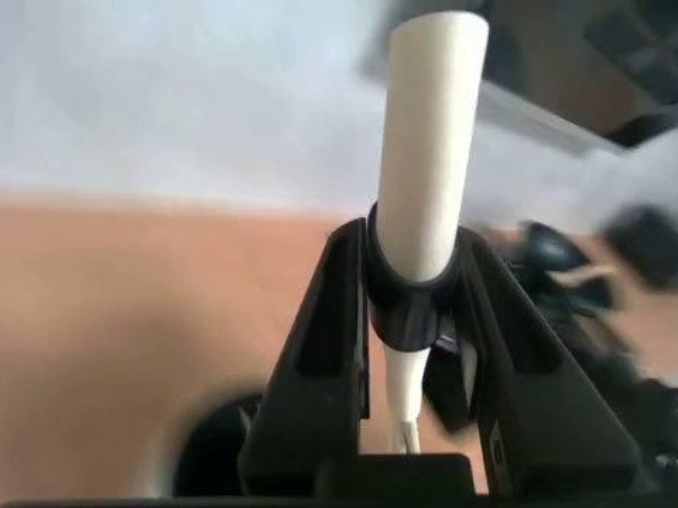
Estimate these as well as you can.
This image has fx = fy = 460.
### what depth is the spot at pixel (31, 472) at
16.3in

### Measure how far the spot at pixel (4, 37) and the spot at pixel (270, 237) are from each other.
16.9in

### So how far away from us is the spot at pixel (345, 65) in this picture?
27.4in

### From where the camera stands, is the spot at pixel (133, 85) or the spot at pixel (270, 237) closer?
the spot at pixel (133, 85)

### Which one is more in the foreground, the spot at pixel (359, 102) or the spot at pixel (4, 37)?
the spot at pixel (4, 37)

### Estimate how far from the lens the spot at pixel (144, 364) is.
21.0in

